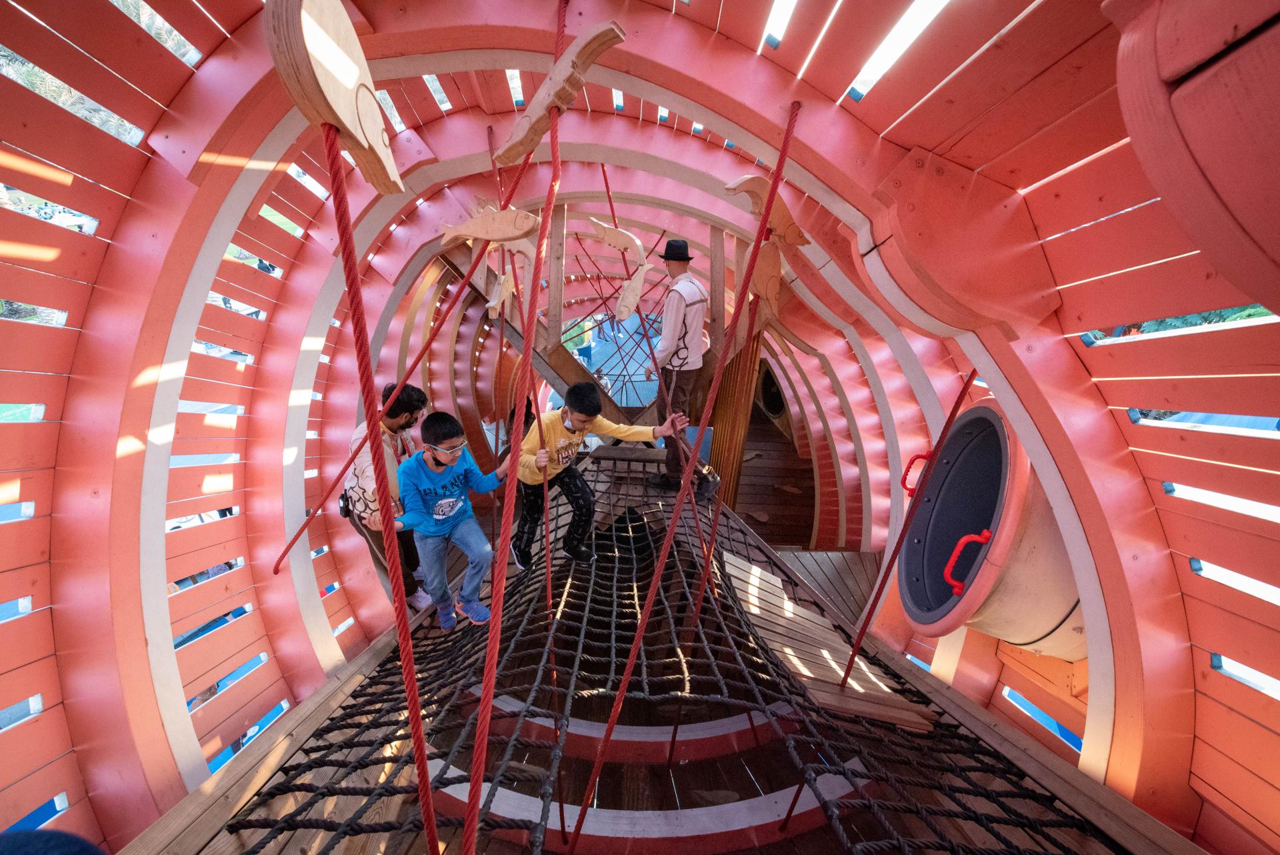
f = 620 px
From the viewpoint of this photo, the person in beige jacket is 11.5 feet away.
From the viewpoint of this photo, the boy in blue shirt near (448, 515) is 11.0 feet away.
From the viewpoint of this photo, the person wearing black hat near (679, 348) is 16.1 feet away.
From the viewpoint of this photo, point (49, 479) is 8.5 feet away.
